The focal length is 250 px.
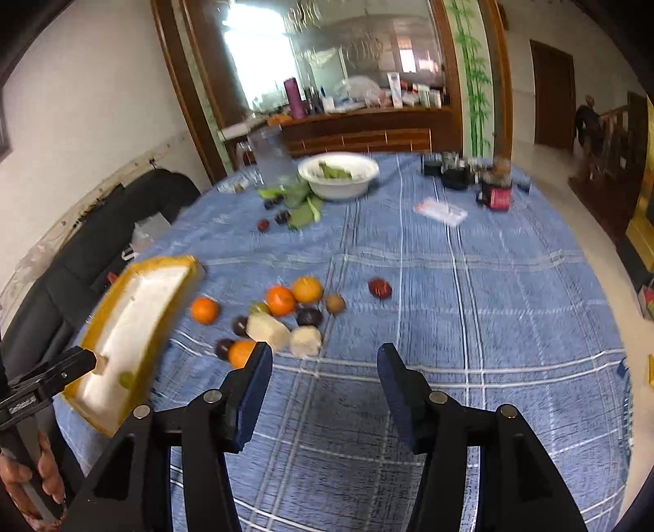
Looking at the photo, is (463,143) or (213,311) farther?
(463,143)

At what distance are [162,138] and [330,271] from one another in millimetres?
1715

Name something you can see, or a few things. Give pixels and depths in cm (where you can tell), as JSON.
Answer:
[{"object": "green grape", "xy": [126, 379]}, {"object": "clear jug", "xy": [269, 157]}, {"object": "white bowl", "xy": [338, 174]}, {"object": "packet", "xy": [439, 212], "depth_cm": 37.2}]

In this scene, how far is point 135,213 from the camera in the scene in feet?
3.262

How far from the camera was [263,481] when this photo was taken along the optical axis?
155 millimetres

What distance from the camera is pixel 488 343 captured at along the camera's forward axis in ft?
0.661

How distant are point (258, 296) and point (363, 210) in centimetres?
22.7

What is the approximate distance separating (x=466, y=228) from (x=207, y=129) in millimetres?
1665

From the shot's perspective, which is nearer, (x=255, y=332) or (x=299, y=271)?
(x=255, y=332)

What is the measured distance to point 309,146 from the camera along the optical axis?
108.7 centimetres

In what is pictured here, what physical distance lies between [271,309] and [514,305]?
0.276 metres

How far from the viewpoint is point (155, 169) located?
1113mm

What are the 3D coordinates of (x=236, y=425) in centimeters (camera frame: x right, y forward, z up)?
(-2.6, 6.2, -4.2)

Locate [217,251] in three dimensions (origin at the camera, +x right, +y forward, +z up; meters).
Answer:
(-0.189, 0.419, 0.056)

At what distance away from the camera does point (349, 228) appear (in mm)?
378

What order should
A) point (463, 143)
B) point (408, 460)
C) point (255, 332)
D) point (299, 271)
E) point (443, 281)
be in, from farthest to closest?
1. point (463, 143)
2. point (299, 271)
3. point (443, 281)
4. point (255, 332)
5. point (408, 460)

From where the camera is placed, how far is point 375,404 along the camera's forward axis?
19.1cm

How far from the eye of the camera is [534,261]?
247mm
